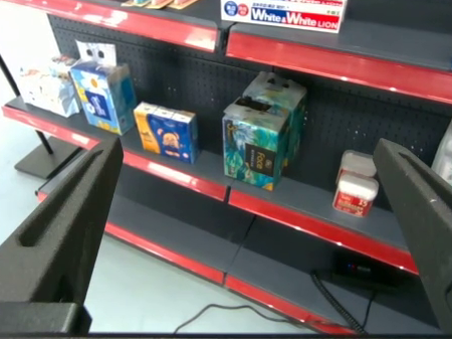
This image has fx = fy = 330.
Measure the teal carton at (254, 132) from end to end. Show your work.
True size ≈ 19.1 cm
Edge pixels: (244, 181), (261, 103)
Size in pixels = √((261 − 244)² + (181 − 103)²) = 80 px
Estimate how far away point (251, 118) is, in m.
0.701
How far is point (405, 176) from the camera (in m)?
0.104
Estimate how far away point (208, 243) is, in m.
1.079
